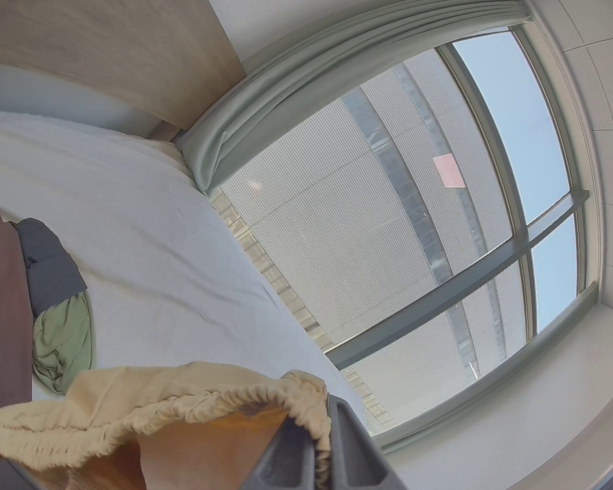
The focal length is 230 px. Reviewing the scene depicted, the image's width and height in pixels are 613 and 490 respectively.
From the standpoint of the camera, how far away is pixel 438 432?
1.299 m

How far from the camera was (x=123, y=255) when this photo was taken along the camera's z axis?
0.423m

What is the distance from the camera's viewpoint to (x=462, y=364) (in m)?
1.439

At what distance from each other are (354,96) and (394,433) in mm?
2376

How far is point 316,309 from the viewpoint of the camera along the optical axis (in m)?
1.391

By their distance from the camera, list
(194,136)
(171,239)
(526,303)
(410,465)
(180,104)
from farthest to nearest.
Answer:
(526,303) → (410,465) → (194,136) → (180,104) → (171,239)

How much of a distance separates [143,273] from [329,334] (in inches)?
48.93

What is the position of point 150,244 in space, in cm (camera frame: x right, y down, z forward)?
(-40.3, -1.2, 52.8)

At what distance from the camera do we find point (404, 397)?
4.843 feet

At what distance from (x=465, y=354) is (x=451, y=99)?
1.824 meters

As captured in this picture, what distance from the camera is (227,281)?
79.9cm

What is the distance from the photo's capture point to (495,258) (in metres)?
1.280

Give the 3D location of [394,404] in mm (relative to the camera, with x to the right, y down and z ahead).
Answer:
(716, 1276, 1487)

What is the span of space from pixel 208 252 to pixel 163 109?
0.609 meters

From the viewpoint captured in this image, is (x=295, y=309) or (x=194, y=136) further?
(x=295, y=309)

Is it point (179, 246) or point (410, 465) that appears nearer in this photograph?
point (179, 246)

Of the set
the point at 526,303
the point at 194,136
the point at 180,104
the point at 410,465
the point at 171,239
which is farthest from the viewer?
the point at 526,303

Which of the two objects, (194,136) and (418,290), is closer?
(194,136)

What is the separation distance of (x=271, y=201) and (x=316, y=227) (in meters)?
0.285

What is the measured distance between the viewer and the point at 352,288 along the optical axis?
1.374 m

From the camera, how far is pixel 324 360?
1212mm

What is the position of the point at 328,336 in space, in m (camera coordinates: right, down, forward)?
(0.145, 0.612, 1.444)

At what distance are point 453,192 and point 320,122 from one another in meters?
0.893
